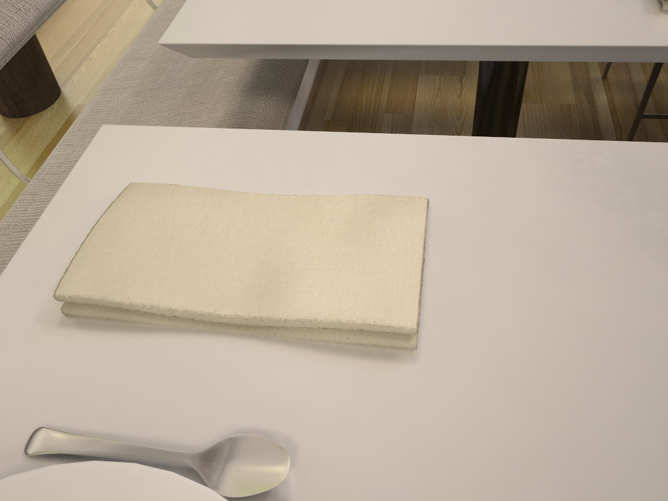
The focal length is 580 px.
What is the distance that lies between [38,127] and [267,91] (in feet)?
4.08

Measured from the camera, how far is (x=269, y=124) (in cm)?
102

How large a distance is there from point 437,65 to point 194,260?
5.52 ft

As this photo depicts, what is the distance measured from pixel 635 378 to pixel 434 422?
0.44 ft

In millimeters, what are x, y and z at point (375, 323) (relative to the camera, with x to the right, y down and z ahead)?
(28, 66, 392)

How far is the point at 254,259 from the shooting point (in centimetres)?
45

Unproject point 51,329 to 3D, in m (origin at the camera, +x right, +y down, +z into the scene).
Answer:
(-0.22, 0.08, 0.44)

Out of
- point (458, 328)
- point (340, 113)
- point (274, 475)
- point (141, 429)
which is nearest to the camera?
point (274, 475)

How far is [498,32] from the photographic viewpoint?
2.18 ft

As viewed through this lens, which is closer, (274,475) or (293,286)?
(274,475)

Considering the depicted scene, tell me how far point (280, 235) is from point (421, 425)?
0.19m

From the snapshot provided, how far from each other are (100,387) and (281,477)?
153 millimetres

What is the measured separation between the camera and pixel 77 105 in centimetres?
201

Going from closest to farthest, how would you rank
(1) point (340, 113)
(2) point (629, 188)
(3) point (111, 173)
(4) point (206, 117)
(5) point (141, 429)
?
(5) point (141, 429) → (2) point (629, 188) → (3) point (111, 173) → (4) point (206, 117) → (1) point (340, 113)

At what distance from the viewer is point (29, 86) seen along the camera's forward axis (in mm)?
1929

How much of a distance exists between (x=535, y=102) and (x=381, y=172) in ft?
4.68

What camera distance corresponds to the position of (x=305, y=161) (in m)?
0.55

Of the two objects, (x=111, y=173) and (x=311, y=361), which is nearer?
(x=311, y=361)

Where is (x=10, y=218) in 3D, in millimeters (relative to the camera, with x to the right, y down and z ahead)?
(-564, -13, 1009)

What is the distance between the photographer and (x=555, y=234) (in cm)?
46

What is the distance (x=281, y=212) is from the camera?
495 millimetres

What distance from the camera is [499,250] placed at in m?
0.45

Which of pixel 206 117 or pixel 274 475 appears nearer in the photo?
pixel 274 475
